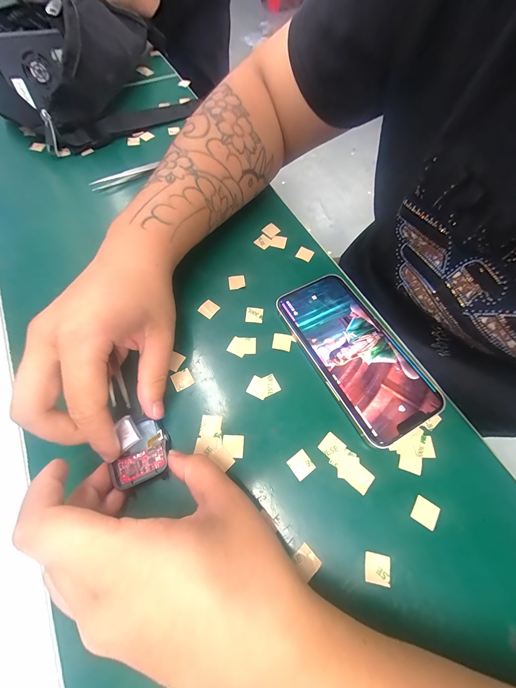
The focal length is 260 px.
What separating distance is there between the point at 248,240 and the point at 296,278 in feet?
0.22

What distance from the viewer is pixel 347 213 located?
1365 mm

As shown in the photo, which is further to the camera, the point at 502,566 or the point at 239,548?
the point at 502,566

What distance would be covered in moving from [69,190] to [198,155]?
0.23 m

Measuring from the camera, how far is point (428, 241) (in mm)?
208

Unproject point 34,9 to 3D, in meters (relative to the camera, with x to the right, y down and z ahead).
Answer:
(-0.276, -0.413, 0.326)

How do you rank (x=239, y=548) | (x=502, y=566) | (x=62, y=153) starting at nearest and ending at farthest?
1. (x=239, y=548)
2. (x=502, y=566)
3. (x=62, y=153)

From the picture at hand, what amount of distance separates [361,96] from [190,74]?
86.2 centimetres

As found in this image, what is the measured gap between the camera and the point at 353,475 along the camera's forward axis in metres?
0.18

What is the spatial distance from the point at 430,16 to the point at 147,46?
49.2 centimetres

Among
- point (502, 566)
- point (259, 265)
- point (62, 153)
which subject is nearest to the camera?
point (502, 566)

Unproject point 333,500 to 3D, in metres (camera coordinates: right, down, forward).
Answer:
(0.051, 0.106, 0.178)

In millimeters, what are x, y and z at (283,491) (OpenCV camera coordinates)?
(17, 100, 179)

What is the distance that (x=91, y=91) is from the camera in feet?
1.08

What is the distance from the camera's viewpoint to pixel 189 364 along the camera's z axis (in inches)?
8.58

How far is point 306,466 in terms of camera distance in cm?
18.6

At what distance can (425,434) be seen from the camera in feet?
0.65

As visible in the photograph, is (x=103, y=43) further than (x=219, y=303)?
Yes

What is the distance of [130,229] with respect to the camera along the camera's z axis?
0.19 m

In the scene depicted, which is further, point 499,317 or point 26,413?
point 499,317

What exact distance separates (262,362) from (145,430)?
0.10m

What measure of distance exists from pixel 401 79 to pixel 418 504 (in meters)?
0.30

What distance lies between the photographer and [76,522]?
0.360 feet
